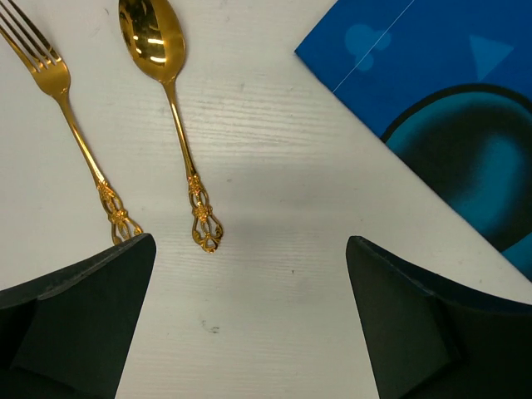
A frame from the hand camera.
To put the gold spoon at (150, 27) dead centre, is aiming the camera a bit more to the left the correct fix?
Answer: Yes.
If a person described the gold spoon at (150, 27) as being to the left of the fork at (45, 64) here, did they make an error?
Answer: Yes.
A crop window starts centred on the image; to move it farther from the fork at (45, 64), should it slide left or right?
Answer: Right.
